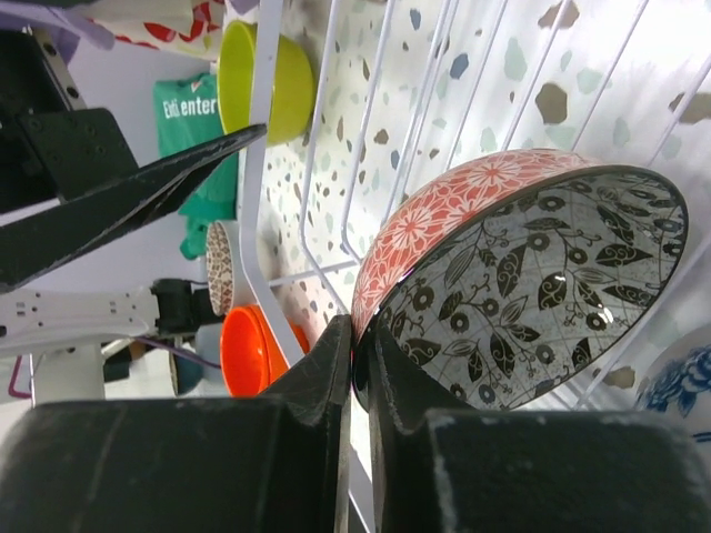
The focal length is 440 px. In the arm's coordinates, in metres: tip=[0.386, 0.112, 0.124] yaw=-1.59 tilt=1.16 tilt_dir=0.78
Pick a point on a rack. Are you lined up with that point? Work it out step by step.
Rack: pixel (630, 44)
Going straight down, the gripper lands at: (501, 300)
Gap right in the picture ≈ 0.019 m
Gap up in the picture ≈ 0.104 m
Picture right, in the arm's axes = (cos(yaw), sin(yaw)) = (cos(-1.59), sin(-1.59)) = (-0.019, -1.000)
Picture up, in the arm's axes = (-sin(yaw), cos(yaw)) = (1.000, -0.019)
Move = gap right * picture right + gap up * picture up = 0.019 * (-0.019, -1.000) + 0.104 * (1.000, -0.019) = (0.104, -0.021) m
Target = tip + move = (0.386, 0.112) + (0.104, -0.021) = (0.490, 0.091) m
Length of the move = sqrt(0.104^2 + (-0.021)^2) = 0.106 m
Lined up (within 0.02 m)? 0.106 >= 0.02, so no
